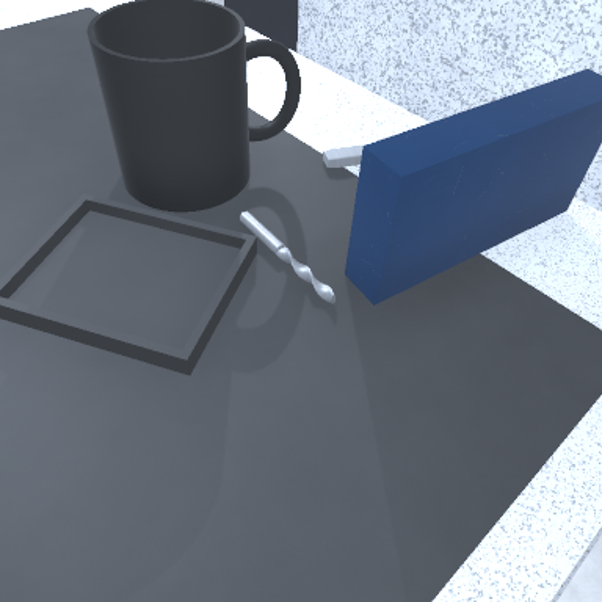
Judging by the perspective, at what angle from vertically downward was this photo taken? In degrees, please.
42
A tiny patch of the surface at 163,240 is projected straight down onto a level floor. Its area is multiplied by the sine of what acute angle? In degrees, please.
90
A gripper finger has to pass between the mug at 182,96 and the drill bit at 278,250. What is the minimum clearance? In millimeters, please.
22
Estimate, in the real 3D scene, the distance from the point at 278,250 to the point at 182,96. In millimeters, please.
99
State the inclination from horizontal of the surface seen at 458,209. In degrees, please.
90
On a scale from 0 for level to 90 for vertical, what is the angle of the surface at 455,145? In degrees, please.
0
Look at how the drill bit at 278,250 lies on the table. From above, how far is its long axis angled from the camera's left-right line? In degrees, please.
52
